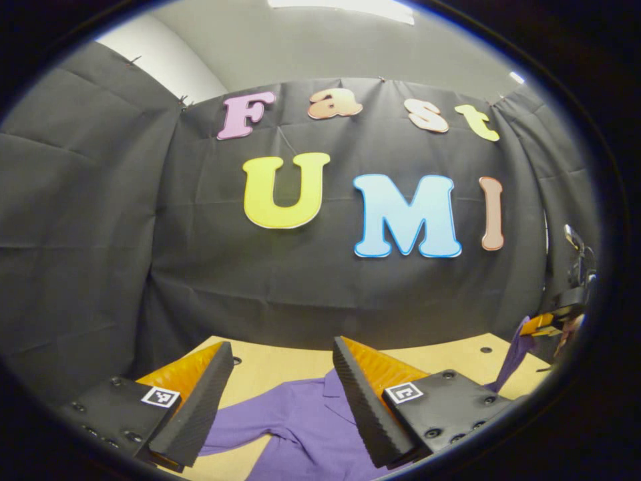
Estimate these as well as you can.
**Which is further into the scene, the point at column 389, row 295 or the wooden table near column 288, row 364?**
The point at column 389, row 295.

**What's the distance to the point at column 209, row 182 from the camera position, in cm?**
86.1 cm.

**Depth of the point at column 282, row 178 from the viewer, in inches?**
32.6 in.

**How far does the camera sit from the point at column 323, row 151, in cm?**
82.4 cm.

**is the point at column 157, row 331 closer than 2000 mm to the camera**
Yes.

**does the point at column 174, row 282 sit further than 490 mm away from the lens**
Yes.

